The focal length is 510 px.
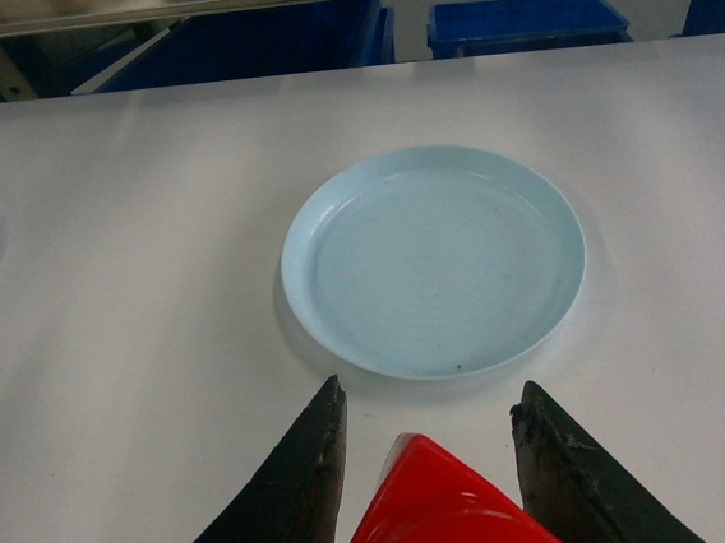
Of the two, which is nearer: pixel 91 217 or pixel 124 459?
pixel 124 459

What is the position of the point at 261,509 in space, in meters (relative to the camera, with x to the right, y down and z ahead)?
(-0.013, 0.031, 0.066)

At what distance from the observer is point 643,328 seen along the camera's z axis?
285 mm

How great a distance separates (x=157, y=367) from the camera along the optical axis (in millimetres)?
317

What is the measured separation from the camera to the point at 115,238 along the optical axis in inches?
15.62

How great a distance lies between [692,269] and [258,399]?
0.27m

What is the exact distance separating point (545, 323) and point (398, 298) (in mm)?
88

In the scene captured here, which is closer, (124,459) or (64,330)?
(124,459)

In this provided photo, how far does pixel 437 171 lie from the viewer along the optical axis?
38.0 cm

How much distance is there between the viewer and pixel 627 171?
36.3cm

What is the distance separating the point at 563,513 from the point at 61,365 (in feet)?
1.11

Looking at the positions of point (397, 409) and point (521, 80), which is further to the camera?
point (521, 80)

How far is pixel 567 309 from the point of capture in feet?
0.91

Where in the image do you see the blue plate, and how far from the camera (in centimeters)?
(434, 273), 32.6 centimeters

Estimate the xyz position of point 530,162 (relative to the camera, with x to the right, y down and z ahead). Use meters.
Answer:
(0.127, -0.082, 0.383)

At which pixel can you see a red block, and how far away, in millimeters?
(444, 518), 66 millimeters

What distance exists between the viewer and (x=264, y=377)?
30.1 centimetres

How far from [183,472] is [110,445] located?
1.96 inches

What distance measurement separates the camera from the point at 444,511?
0.07 metres
